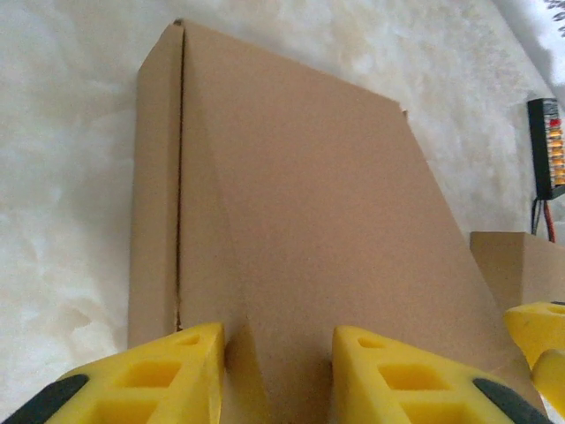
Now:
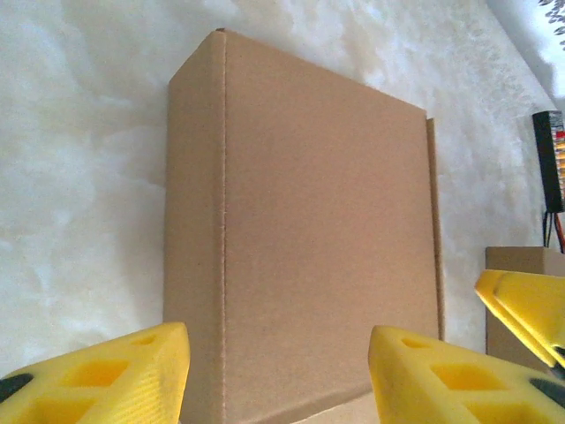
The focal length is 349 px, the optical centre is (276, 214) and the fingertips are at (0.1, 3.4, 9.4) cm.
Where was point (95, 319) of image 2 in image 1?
[86, 287]
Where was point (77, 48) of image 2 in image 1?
[67, 34]
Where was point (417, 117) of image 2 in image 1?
[391, 109]
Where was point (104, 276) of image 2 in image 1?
[93, 248]
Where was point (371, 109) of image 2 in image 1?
[344, 101]
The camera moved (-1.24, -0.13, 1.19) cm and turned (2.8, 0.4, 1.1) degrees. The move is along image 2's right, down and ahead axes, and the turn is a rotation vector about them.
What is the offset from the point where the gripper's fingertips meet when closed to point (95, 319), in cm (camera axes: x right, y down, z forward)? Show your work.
In image 1: (86, 287)
Lens distortion: small, but the shift is too small to rely on once the turn is undone
Depth ~ 14.2 cm
Right of the camera = (x - centre x) * depth / focal length = (95 - 276) * 14.2 / 349 = -7.4 cm
Down from the camera = (y - centre y) * depth / focal length = (319 - 214) * 14.2 / 349 = 4.3 cm
From the fingertips = (right, down, depth) - fingertips = (-7.4, 4.3, 14.2) - (0.1, 3.4, 9.4) = (-7.5, 0.9, 4.8) cm
Between the fingers? no
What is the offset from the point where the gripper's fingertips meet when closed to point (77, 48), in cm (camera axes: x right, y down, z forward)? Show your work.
In image 1: (67, 34)
Lens distortion: small
Corrected for the turn = (67, 34) rotated by (-2.8, -0.4, -1.1) degrees = (65, 58)
Parallax in x = 65 - 77 = -12 px
Pixels from centre = 65 - 276 = -211 px
Depth = (focal length * move right - pixels from centre * move ahead) / parallax = (349 * (-1.24) - (-211) * 1.19) / (-12) = (-432.76 - (-251.09)) / (-12) = -181.67 / (-12) = 15.1 cm
Right of the camera ~ -8.7 cm
Down from the camera ~ -7.4 cm
From the fingertips = (right, down, depth) - fingertips = (-8.7, -7.4, 15.1) - (0.1, 3.4, 9.4) = (-8.8, -10.8, 5.7) cm
Between the fingers? no
